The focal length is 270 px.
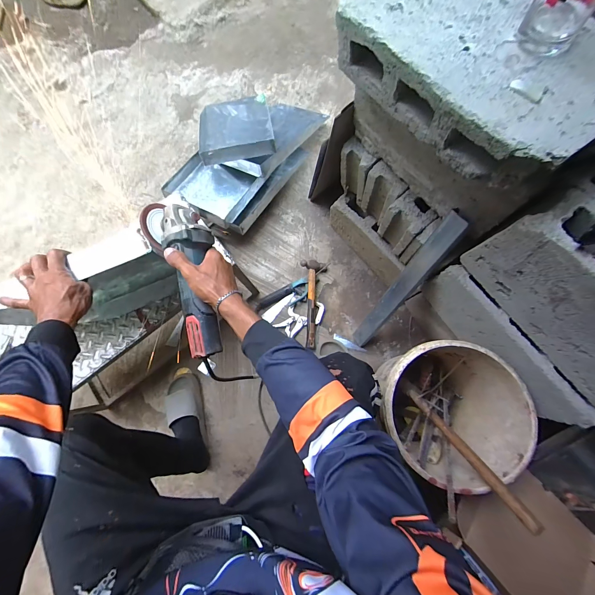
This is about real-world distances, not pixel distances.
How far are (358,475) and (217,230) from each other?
3.365 ft

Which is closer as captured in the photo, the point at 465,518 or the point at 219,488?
the point at 465,518

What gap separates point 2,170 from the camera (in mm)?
1286

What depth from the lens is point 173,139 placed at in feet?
4.06

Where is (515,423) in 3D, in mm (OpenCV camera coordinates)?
(489, 282, 611)

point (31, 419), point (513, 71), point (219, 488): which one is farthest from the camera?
point (219, 488)

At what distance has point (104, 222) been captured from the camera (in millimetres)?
1175

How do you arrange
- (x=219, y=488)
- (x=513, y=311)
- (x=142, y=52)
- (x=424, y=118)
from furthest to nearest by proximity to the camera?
(x=142, y=52)
(x=219, y=488)
(x=513, y=311)
(x=424, y=118)

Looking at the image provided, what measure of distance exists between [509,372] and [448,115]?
0.54 metres

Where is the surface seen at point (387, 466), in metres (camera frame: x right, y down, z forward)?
(0.095, 0.178, 0.288)

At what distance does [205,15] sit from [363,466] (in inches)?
77.95

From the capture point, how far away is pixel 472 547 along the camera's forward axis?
61.2cm

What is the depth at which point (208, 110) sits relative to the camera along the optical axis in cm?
117.3

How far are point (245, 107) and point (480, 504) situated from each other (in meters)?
1.55

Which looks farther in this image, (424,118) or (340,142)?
(340,142)

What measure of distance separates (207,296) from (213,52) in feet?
5.03

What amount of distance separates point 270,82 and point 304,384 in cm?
143.6

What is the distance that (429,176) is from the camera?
1.861ft

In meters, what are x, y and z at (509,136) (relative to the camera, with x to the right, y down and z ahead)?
(0.252, -0.191, 0.324)

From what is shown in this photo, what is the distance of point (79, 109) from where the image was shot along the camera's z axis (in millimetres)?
1329

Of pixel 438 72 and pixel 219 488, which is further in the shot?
pixel 219 488

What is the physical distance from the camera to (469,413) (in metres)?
0.79

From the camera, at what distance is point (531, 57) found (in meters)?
0.34
